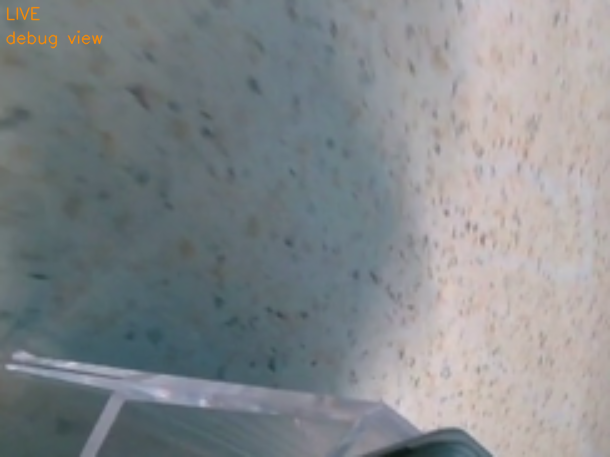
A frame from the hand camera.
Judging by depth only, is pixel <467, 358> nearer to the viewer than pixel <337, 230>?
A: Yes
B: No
B

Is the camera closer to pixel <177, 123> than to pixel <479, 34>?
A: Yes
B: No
A

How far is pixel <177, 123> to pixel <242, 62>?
18 mm

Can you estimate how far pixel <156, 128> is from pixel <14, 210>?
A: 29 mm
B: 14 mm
A

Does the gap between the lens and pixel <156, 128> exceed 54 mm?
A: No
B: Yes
B

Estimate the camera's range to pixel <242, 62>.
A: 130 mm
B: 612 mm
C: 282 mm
A

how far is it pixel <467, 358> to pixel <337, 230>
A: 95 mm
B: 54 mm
A

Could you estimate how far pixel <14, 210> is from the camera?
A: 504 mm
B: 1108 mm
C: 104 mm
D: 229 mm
C

